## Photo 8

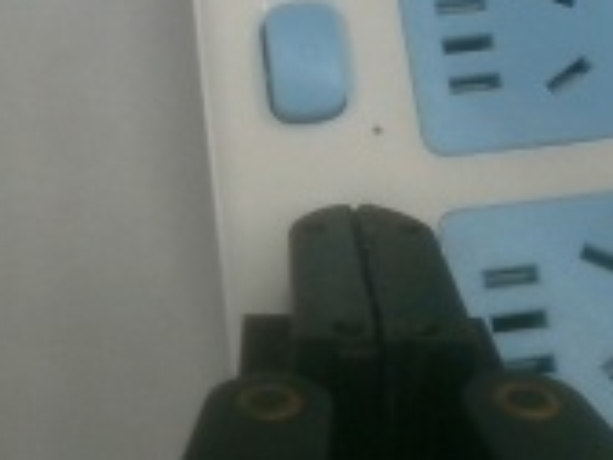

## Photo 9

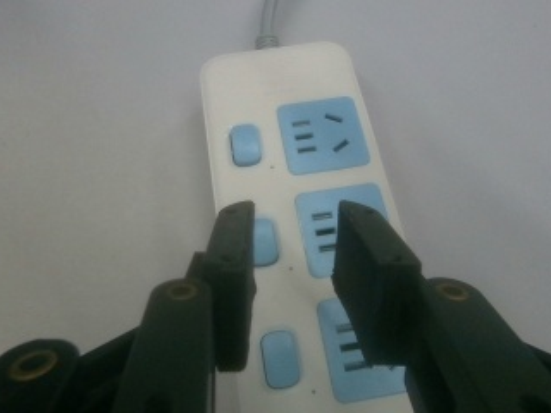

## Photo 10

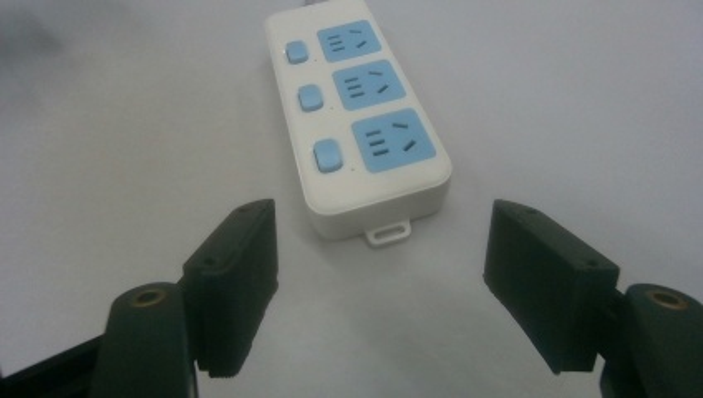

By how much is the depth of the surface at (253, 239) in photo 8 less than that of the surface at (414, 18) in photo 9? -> 10.6 centimeters
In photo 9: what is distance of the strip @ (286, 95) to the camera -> Approximately 16.7 centimeters
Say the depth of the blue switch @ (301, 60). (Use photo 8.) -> Approximately 11.9 centimeters
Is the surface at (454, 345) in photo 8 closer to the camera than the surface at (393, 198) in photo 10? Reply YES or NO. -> YES
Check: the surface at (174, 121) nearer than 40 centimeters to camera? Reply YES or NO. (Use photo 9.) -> YES
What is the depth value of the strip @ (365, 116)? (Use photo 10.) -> Approximately 18.7 centimeters
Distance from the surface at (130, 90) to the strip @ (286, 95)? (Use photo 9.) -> Approximately 9.2 centimeters
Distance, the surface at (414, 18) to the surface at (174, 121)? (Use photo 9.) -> Approximately 15.3 centimeters
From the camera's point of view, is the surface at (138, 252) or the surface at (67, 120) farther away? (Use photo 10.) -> The surface at (67, 120)
